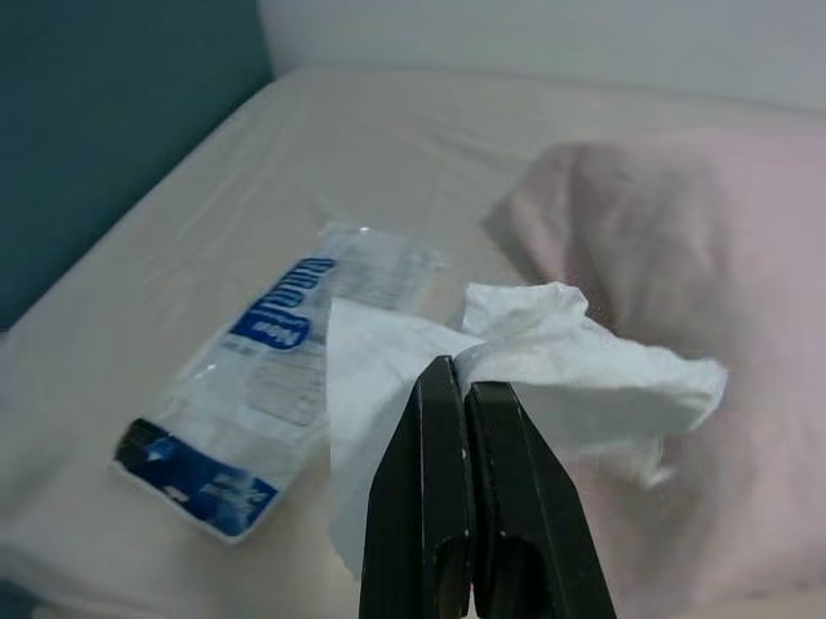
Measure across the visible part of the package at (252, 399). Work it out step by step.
Real size ≈ 33.1 cm
Opposite edges: (173, 502), (383, 233)
Size in the image = √((383 − 173)² + (502 − 233)²) = 341 px
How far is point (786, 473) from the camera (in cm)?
25.2
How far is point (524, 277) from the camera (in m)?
0.52
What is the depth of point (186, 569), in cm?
37.5
